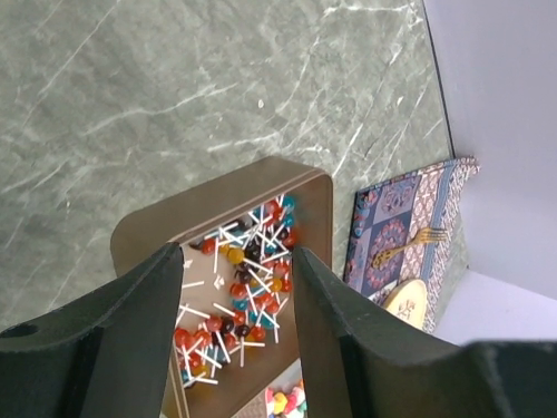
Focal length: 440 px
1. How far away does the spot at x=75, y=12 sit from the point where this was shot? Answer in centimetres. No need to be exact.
The depth is 24 centimetres.
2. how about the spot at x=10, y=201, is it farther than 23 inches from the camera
No
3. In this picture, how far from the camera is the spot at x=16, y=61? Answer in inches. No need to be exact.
Its depth is about 9 inches.
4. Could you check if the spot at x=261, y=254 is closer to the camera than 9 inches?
No
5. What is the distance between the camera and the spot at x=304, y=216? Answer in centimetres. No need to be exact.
It's roughly 42 centimetres from the lens.
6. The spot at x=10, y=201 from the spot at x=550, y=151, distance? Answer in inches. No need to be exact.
About 28 inches.
